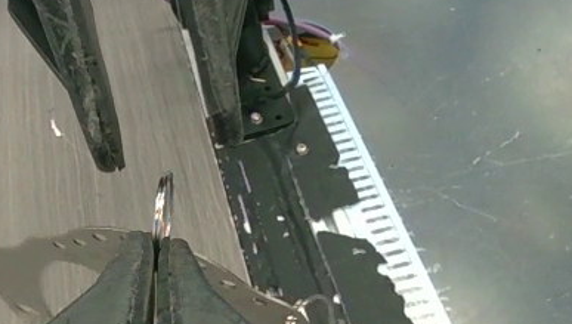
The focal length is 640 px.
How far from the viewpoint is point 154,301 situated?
0.11 m

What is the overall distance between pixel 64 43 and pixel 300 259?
40.7 centimetres

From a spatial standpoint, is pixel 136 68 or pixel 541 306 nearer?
pixel 541 306

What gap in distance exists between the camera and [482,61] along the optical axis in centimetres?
63.7

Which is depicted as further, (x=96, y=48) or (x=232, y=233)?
(x=232, y=233)

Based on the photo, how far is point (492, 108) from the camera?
1.968 feet

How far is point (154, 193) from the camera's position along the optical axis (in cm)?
57.1

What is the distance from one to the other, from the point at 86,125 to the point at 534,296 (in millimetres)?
428

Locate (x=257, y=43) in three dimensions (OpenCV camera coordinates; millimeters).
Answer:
(-29, -114, 625)

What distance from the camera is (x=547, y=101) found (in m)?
0.60

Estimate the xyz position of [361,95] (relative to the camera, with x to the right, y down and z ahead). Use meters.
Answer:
(0.067, -0.062, 0.624)

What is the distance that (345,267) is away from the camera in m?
0.51

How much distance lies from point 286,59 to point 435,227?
0.775 feet

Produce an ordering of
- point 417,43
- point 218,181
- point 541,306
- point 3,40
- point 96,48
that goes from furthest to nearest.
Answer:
point 3,40 → point 417,43 → point 218,181 → point 541,306 → point 96,48

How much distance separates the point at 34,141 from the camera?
2.043 feet

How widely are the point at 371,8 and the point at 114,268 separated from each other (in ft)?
2.04

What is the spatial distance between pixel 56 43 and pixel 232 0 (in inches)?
1.97

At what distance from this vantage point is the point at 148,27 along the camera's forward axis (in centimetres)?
72.0

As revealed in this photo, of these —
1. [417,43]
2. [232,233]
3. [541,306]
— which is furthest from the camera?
[417,43]

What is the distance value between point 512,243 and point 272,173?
0.19m

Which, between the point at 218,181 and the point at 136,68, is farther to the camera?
the point at 136,68

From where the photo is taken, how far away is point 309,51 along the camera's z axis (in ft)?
2.19

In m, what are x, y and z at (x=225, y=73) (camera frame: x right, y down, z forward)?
(-0.013, -0.019, 0.137)
